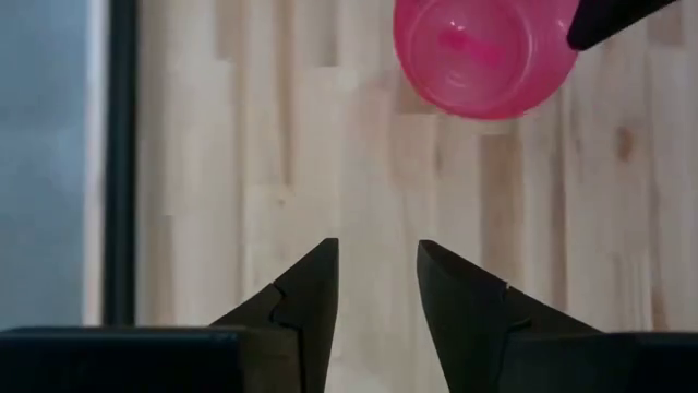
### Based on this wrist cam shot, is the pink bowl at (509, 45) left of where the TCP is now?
No.

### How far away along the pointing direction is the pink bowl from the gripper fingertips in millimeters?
178 millimetres.

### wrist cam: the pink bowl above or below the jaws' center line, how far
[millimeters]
Up: 74 millimetres.

